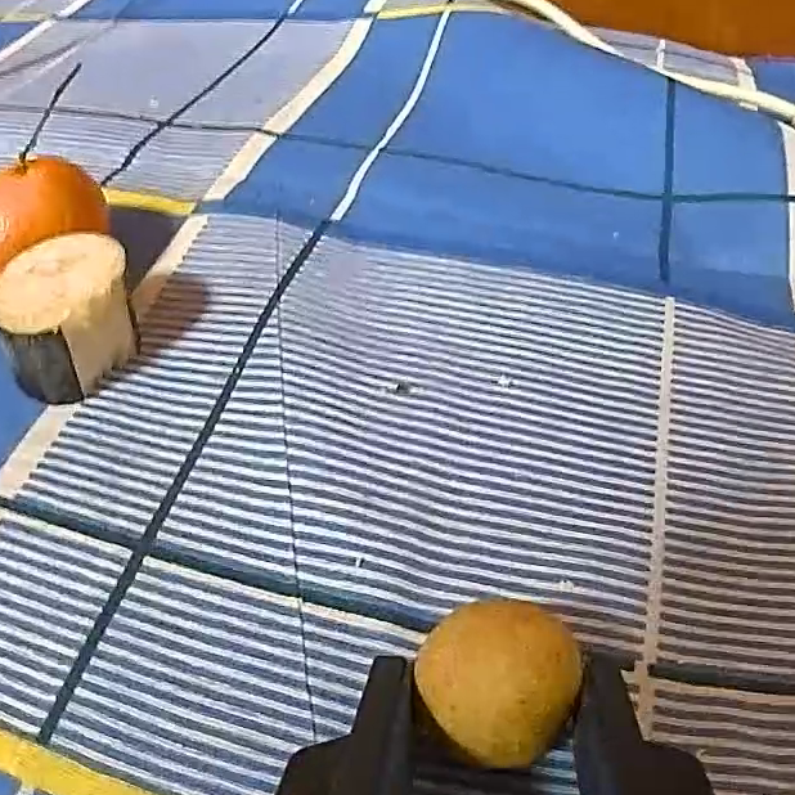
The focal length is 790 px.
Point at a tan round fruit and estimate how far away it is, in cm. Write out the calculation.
Pixel: (499, 668)
Edge pixels: (455, 749), (538, 605)
Span in the image = √((538 − 455)² + (749 − 605)²) = 166 px
Physical span ≈ 2.5 cm
Depth = focal length × physical span / span in the image = 790 × 2.5 / 166 = 11.9 cm
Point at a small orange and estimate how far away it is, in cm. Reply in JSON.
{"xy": [43, 198], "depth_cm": 15.6}
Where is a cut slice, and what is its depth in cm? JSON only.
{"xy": [57, 302], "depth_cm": 14.3}
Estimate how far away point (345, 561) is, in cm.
13.7
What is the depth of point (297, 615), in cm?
12.9
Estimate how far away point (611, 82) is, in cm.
24.3
